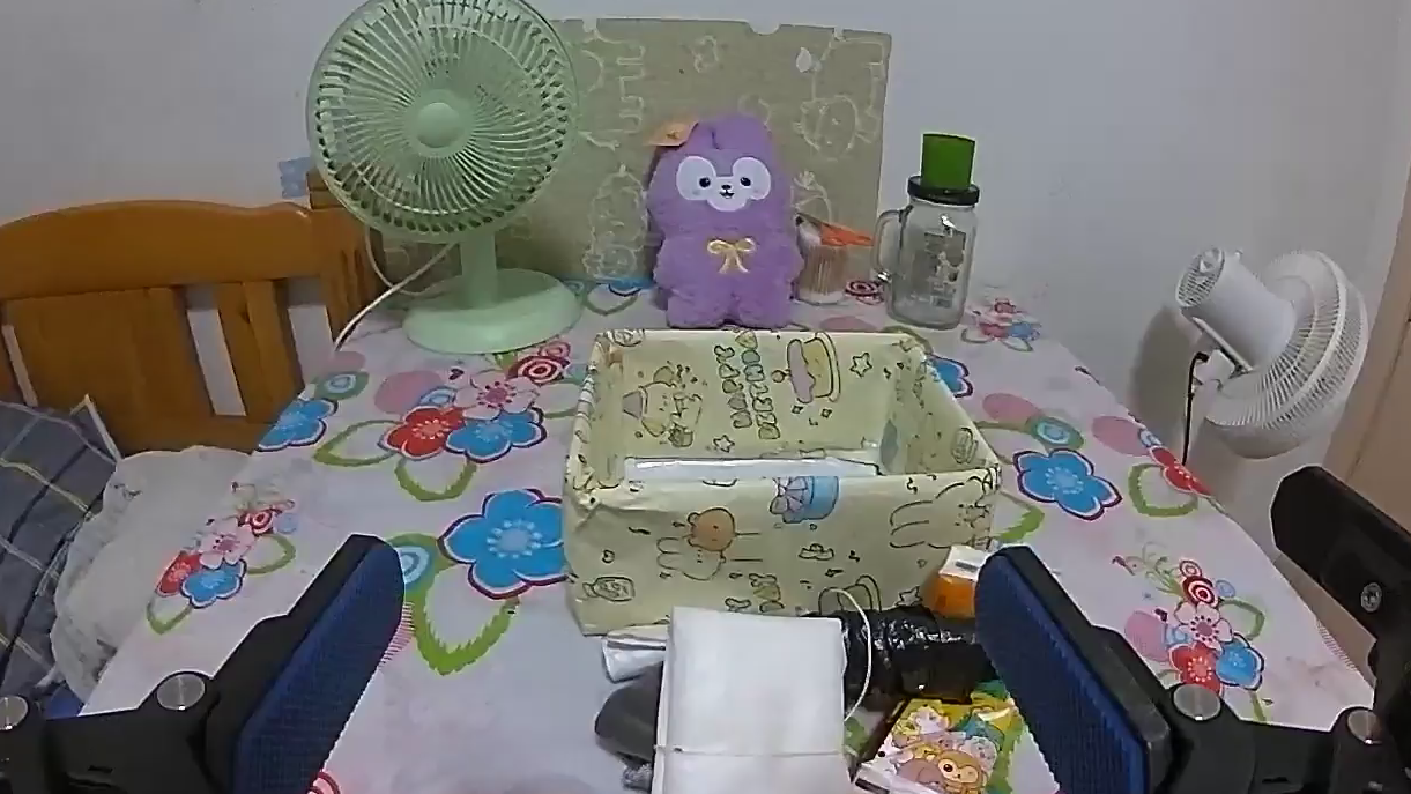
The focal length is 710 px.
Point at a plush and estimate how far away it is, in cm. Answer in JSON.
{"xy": [727, 260], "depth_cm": 65.3}
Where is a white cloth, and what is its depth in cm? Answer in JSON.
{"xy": [747, 740], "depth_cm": 22.1}
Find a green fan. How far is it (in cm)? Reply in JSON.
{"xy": [445, 88], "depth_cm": 48.8}
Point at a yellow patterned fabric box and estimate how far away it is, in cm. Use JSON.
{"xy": [656, 536], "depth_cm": 29.8}
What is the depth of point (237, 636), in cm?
30.6
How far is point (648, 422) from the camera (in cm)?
44.4
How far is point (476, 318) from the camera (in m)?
0.633
